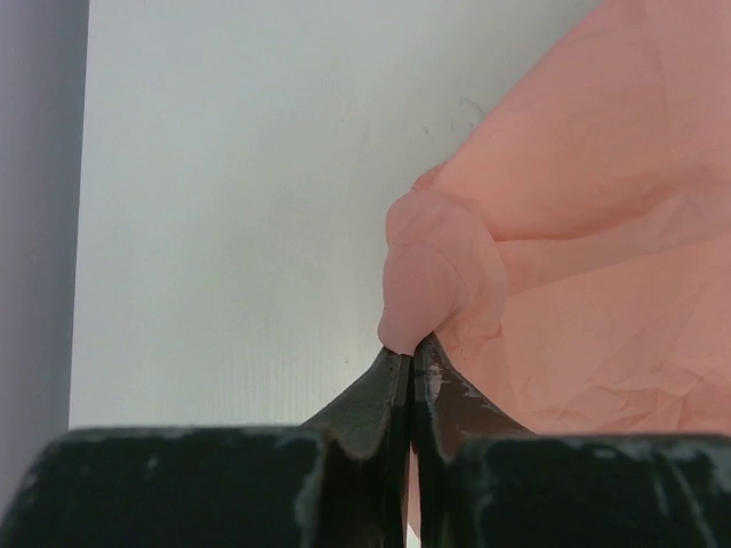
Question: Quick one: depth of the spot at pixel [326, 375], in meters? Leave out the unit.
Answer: 0.367

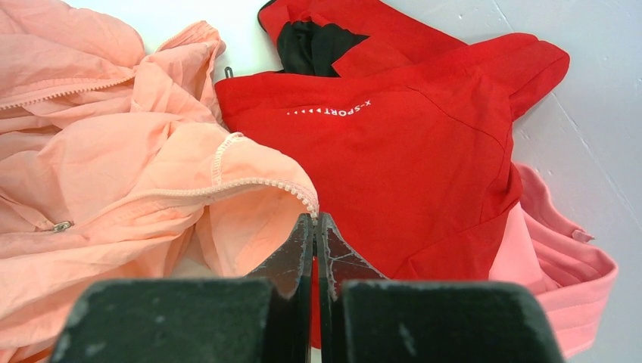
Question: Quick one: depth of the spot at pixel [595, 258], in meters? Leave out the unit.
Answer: 0.334

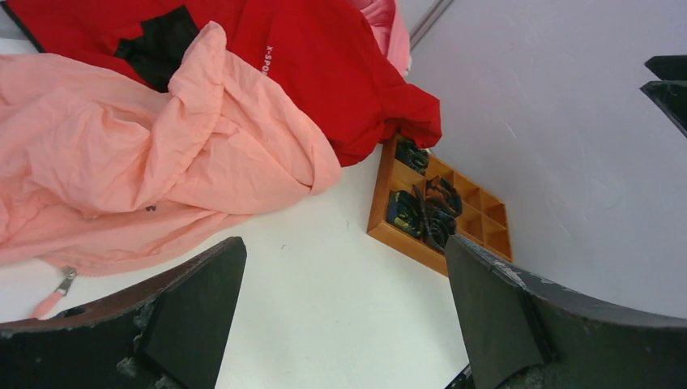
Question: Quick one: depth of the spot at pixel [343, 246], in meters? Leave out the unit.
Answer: 0.594

